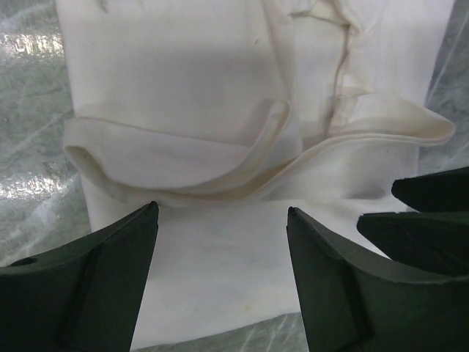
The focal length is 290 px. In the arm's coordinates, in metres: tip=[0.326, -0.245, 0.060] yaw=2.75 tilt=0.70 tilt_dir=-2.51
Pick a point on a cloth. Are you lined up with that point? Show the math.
Cloth: at (231, 111)
Going straight down, the gripper lands at: (216, 206)
Error right in the image ≈ 0.024 m
Error up in the image ≈ 0.048 m
Image right, in the arm's axes = (cos(yaw), sin(yaw)) = (cos(2.75), sin(2.75)) = (-0.924, 0.382)
Image up, in the arm's axes = (-sin(yaw), cos(yaw)) = (-0.382, -0.924)
Move = error right × image right + error up × image up = 0.024 × (-0.924, 0.382) + 0.048 × (-0.382, -0.924) = (-0.041, -0.035) m
New position = tip + move = (0.326, -0.245) + (-0.041, -0.035) = (0.285, -0.280) m
Length of the move = √((-0.041)² + (-0.035)²) = 0.054 m
Lined up (within 0.02 m)? 0.054 ≥ 0.02, so no
